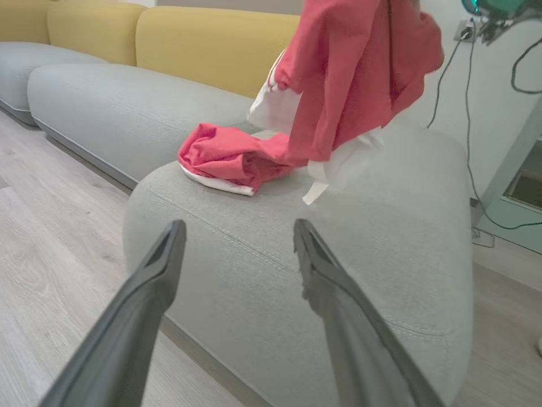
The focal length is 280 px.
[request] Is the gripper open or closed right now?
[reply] open
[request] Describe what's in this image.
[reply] A gripper's two dark fingers point toward a rounded grey sofa with a yellow backrest, with red and white fabric on and above the seat and a light wood floor below.
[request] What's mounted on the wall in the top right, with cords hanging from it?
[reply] a power outlet
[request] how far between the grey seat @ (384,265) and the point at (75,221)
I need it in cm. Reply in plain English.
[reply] Between the grey seat @ (384,265) and the point at (75,221), the distance is 91 cm.
